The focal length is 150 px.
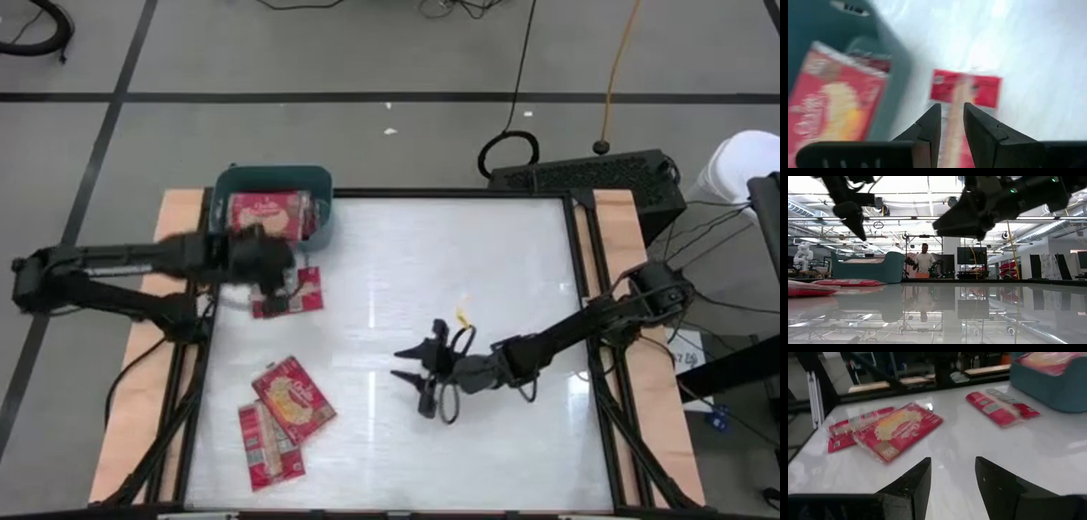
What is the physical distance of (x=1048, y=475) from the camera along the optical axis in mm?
219

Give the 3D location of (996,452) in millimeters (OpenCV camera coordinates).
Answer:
(101, 27, 263)

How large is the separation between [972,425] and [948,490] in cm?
16.5

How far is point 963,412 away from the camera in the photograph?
37.5 cm

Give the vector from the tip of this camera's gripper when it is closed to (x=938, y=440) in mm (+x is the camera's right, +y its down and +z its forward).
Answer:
(-8, -11, 191)

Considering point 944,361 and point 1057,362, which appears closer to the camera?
point 1057,362

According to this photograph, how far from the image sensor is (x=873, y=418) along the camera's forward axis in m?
0.357

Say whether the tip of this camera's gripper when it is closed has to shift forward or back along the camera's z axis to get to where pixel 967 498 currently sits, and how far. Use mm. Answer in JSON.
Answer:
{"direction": "forward", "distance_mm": 92}

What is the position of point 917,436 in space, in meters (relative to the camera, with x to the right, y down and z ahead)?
(-0.040, 0.000, 0.298)

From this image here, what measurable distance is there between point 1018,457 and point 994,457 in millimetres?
38

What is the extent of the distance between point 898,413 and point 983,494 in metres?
0.301

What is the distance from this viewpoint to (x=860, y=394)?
492mm

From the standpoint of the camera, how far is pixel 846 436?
0.314m

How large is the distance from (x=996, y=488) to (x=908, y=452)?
222 mm

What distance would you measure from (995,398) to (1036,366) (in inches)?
4.61

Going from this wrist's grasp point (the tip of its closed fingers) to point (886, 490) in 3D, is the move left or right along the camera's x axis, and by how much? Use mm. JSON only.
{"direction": "left", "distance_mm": 31}

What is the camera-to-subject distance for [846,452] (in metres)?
0.293

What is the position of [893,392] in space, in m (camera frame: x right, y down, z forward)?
(-0.143, -0.139, 0.478)

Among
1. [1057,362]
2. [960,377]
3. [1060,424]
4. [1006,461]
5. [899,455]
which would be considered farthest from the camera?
[960,377]

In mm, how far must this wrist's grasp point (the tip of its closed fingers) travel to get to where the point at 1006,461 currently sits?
171

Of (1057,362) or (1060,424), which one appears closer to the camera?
(1060,424)

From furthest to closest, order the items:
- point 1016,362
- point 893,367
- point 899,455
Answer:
point 893,367
point 1016,362
point 899,455

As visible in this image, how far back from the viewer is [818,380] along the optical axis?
0.412 metres

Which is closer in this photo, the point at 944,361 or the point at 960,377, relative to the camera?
the point at 944,361

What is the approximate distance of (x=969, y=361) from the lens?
2523 mm

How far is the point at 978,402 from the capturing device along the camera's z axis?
386 mm

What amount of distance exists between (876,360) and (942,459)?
7.806 feet
